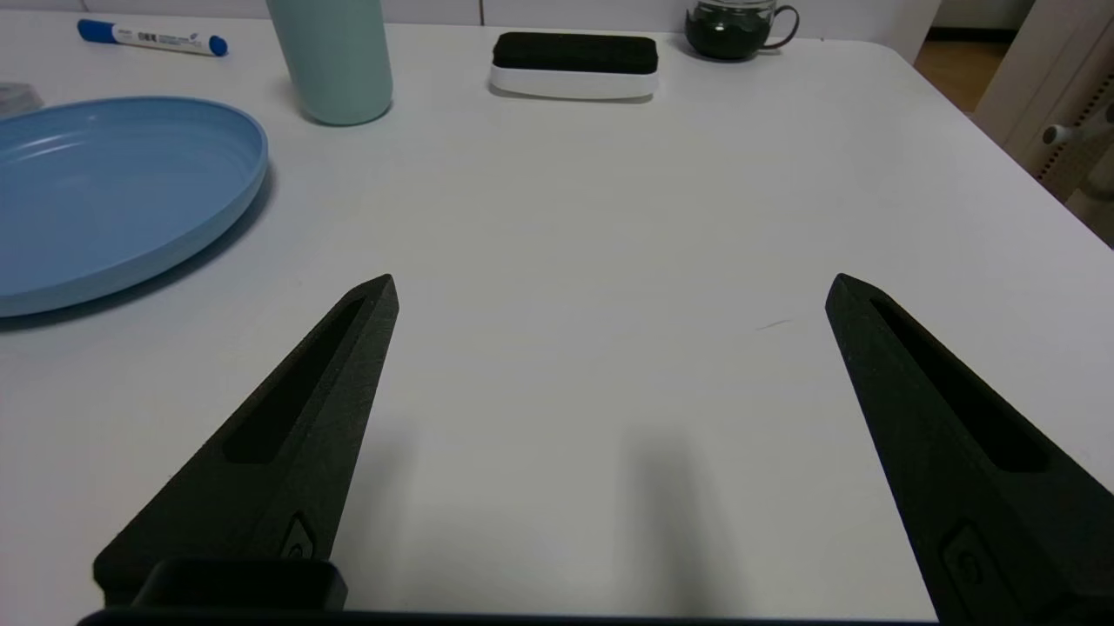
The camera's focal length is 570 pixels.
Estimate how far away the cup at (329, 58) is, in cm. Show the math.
Physical span ≈ 6.5 cm
Edge pixels: (287, 65), (386, 51)
Apparent span = √((386 − 287)² + (65 − 51)²) = 100 px
Depth = focal length × physical span ÷ apparent span = 570 × 6.5 ÷ 100 = 37.0 cm
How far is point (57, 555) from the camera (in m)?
0.179
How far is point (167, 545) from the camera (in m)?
0.061
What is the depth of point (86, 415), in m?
0.217
